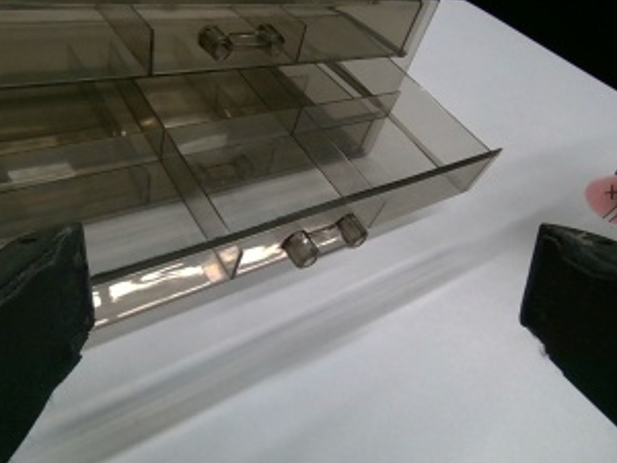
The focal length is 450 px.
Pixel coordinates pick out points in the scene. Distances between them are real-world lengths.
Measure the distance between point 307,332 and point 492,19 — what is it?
592mm

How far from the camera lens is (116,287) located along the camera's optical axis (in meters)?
0.121

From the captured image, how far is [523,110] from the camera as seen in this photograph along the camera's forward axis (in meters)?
0.432

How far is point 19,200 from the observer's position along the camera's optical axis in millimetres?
170

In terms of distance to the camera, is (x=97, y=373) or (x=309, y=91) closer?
(x=97, y=373)

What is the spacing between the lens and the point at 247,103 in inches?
8.39

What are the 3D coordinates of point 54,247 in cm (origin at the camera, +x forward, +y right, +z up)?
(7.6, -4.5, -0.3)

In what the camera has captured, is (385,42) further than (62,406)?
Yes

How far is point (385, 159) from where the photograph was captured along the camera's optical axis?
298 millimetres

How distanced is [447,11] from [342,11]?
0.457 m

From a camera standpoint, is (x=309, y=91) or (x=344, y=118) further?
(x=344, y=118)

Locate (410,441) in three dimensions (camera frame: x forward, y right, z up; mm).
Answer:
(174, 39, -81)

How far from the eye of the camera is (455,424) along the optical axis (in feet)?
0.605

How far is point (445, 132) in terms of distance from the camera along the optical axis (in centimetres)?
24.0

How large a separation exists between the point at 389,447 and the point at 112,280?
0.394 feet

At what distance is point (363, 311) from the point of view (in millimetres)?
210
